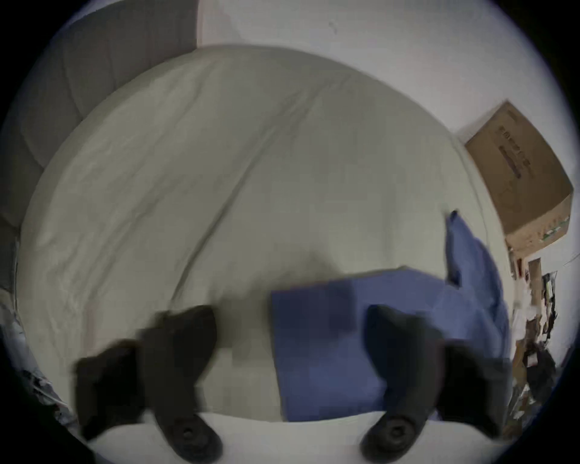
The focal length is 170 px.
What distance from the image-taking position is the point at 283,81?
0.218 m

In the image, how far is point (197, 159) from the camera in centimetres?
12.3

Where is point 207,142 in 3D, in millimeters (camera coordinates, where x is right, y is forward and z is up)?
(-76, 132, 83)

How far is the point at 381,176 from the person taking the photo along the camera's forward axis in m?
0.161

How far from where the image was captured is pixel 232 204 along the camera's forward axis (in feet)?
0.373

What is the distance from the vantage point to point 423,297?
116 mm

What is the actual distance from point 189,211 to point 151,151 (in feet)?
0.298

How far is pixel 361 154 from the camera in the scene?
168 mm

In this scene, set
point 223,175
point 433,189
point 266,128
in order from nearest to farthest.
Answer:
point 223,175
point 266,128
point 433,189

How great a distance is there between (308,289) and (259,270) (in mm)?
33

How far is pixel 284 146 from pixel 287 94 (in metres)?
0.131

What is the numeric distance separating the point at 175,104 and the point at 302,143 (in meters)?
0.182

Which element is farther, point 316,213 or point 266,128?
point 266,128

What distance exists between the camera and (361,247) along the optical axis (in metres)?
0.122

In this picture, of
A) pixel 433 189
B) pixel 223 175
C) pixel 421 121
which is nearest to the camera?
pixel 223 175

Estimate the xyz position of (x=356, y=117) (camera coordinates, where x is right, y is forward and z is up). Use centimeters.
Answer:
(9.9, 20.7, 17.3)

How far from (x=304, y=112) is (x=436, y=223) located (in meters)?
0.212

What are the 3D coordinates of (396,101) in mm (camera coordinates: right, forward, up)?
(315, 344, 390)

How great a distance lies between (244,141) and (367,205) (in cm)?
12.5

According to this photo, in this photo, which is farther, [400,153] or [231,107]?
[400,153]

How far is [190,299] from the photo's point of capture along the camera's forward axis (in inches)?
3.40

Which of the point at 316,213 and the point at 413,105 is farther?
the point at 413,105

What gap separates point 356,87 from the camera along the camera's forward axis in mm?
291
